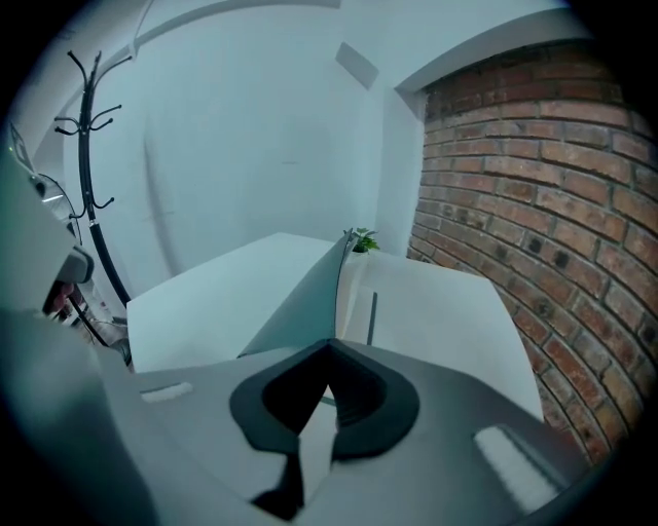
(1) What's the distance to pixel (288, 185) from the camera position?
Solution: From the lens, pixel (288, 185) is about 0.666 meters away.
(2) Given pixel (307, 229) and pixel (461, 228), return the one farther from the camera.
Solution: Comparing how far pixel (307, 229) and pixel (461, 228) are from the camera, the farther is pixel (307, 229).
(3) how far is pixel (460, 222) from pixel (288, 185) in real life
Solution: The direct distance between pixel (288, 185) and pixel (460, 222) works out to 0.713 meters.
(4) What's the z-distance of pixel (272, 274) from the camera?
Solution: Measured from the camera, pixel (272, 274) is 0.356 meters away.
